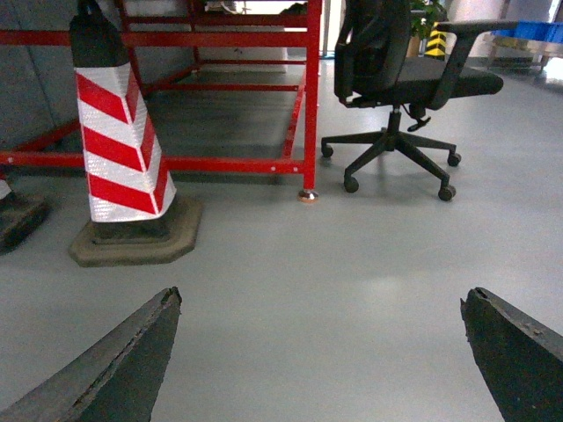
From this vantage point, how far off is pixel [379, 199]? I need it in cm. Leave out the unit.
136
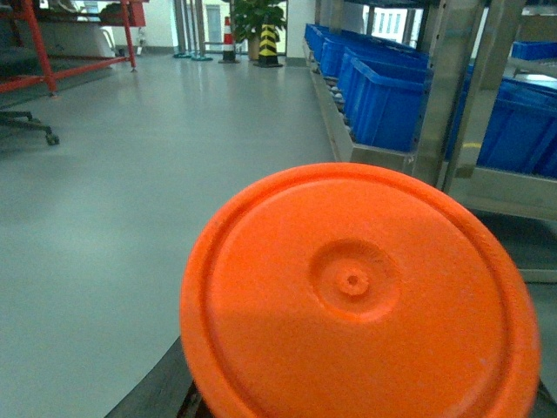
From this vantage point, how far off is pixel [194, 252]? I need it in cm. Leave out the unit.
7
